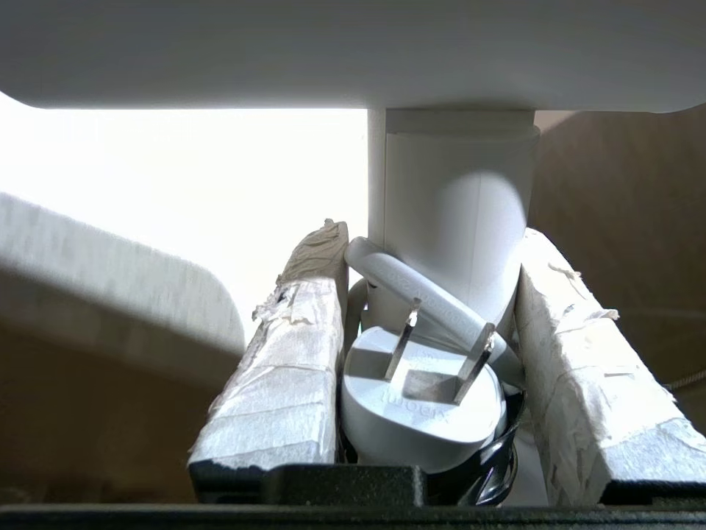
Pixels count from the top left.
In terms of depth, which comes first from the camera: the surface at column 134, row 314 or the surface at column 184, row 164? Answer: the surface at column 134, row 314
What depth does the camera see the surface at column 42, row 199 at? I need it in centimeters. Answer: ~17.1 cm
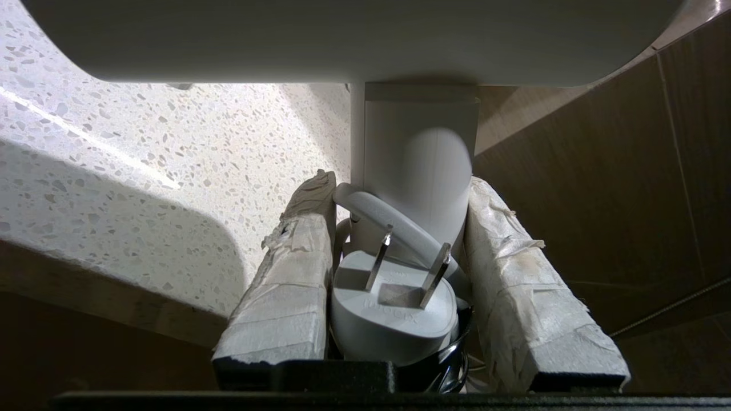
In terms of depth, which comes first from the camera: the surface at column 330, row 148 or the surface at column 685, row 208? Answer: the surface at column 330, row 148
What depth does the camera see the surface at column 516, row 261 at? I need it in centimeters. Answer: ~8.5 cm
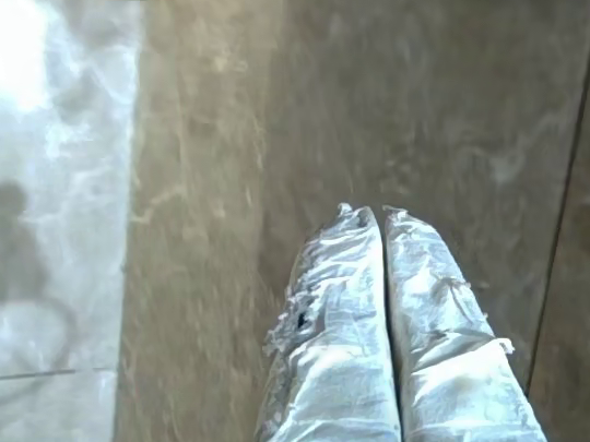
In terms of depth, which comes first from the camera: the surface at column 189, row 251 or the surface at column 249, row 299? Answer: the surface at column 249, row 299
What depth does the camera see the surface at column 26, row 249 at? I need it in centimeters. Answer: ~62.1 cm
